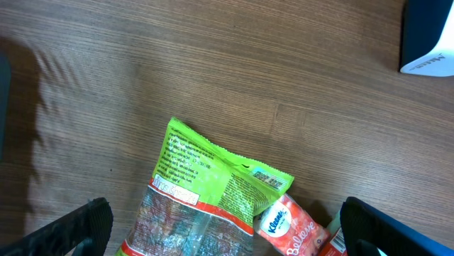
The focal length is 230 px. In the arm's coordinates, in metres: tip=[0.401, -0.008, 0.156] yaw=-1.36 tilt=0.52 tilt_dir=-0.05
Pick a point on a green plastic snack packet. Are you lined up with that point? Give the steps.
Green plastic snack packet: pixel (213, 187)
Where the gripper would land: (206, 168)
Error right in the image ≈ 0.007 m
Error up in the image ≈ -0.018 m
Image right, in the arm's axes = (cos(yaw), sin(yaw)) = (cos(-1.36), sin(-1.36)) = (0.209, -0.978)
Image up, in the arm's axes = (-sin(yaw), cos(yaw)) = (0.978, 0.209)
Move = error right × image right + error up × image up = 0.007 × (0.209, -0.978) + (-0.018) × (0.978, 0.209) = (-0.016, -0.011) m
New position = tip + move = (0.401, -0.008) + (-0.016, -0.011) = (0.385, -0.019) m
Distance to move = √((-0.016)² + (-0.011)²) = 0.019 m
Lined up (within 0.02 m)? 0.019 < 0.02, so yes
